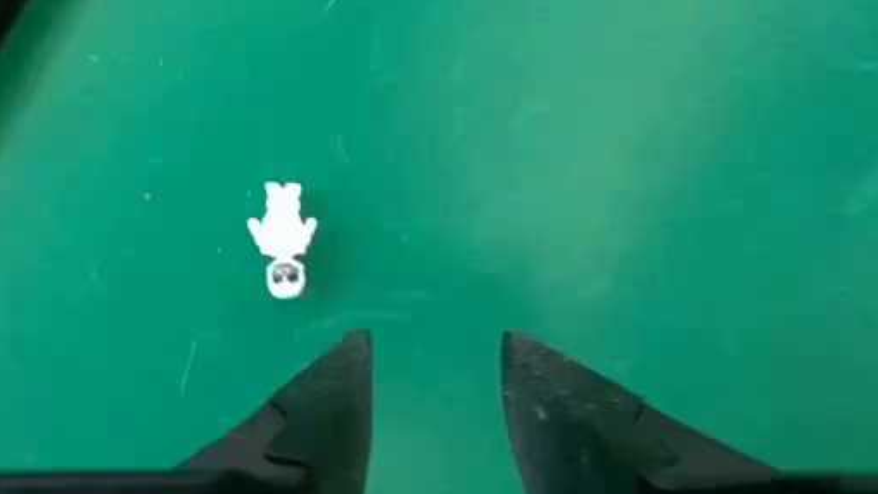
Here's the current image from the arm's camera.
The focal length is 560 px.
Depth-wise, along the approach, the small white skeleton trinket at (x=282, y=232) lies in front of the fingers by 3.1 in.
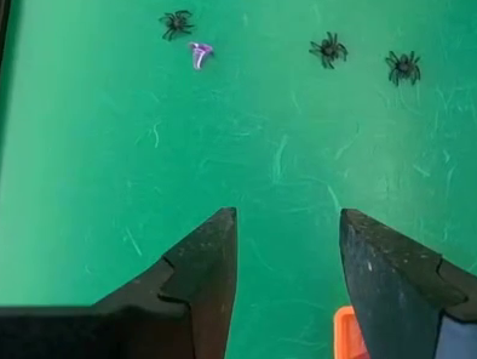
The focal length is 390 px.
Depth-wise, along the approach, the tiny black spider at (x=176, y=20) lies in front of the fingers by 11.5 in.
